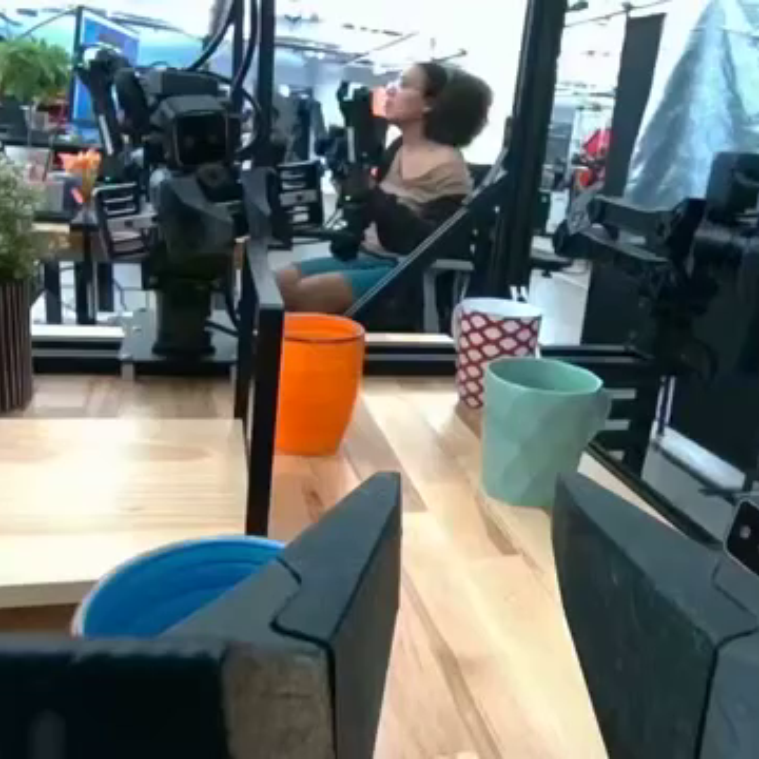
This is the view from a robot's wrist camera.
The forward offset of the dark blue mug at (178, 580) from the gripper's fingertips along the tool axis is 12 centimeters.
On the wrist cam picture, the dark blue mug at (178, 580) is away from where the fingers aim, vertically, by 10 centimeters down.
